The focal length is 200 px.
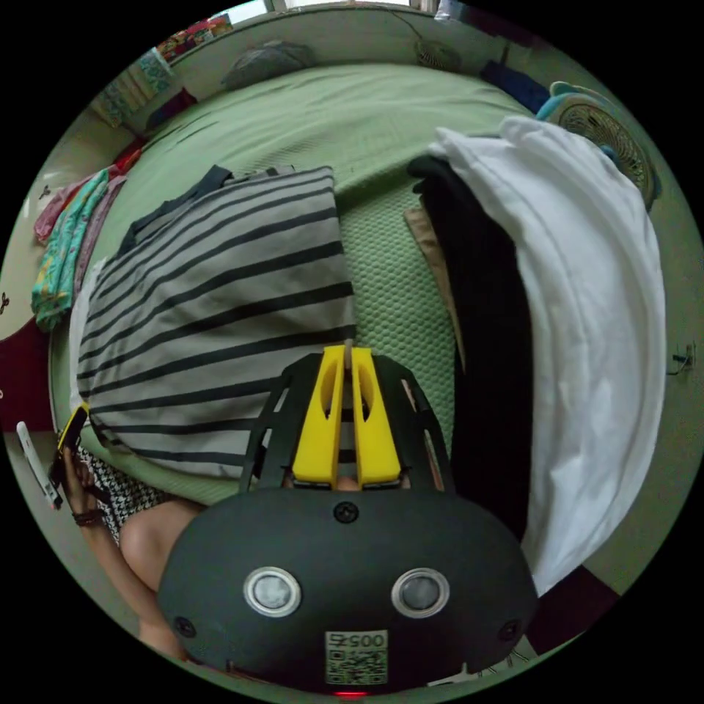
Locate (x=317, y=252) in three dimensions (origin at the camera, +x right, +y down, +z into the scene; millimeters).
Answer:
(-31, -92, 165)

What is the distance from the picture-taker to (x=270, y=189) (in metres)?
0.178

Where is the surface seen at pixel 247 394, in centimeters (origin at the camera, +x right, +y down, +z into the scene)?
(-10.1, 3.5, 17.9)

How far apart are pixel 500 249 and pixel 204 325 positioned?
24.6 centimetres

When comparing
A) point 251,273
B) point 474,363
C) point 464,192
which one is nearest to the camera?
point 464,192

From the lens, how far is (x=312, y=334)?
17.6 cm

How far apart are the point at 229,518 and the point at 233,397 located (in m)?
0.161

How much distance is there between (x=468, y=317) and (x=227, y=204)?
0.938 ft

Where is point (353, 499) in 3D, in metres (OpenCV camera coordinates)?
(0.000, 0.038, 0.048)

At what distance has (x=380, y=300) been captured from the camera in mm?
182

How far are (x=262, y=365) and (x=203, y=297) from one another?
0.321 ft

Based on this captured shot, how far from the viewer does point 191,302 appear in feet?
0.565

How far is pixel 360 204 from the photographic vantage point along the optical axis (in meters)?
0.185

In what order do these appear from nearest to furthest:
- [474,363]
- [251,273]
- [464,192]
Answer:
1. [464,192]
2. [474,363]
3. [251,273]

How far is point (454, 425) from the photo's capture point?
17.1cm

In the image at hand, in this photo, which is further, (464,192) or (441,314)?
(441,314)

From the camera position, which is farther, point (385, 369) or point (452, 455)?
point (452, 455)

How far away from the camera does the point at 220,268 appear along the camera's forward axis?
16.5 centimetres

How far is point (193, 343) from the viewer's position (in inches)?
6.99

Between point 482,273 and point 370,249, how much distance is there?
11.8 cm

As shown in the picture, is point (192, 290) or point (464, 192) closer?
point (464, 192)

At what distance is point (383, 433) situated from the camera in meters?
0.072

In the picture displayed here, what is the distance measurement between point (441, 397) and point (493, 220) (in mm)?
145
